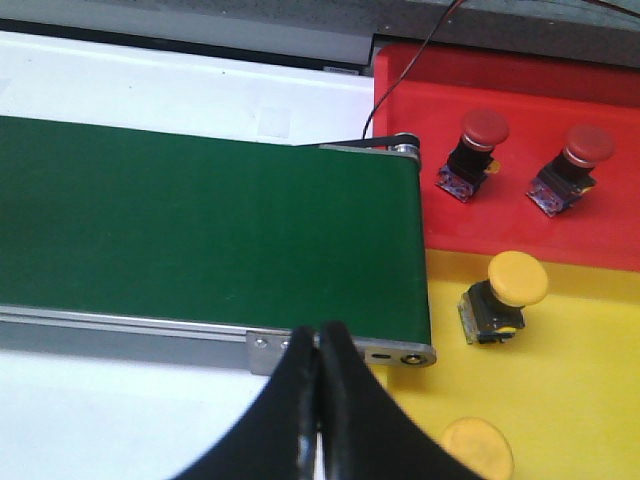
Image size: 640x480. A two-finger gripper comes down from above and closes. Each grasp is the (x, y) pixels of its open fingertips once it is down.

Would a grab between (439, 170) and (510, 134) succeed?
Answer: Yes

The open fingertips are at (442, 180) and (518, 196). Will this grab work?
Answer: No

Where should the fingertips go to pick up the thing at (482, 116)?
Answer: [[440, 141], [508, 159]]

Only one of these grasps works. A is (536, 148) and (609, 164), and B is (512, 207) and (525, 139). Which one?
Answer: A

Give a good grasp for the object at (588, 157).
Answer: [[540, 148], [607, 184]]

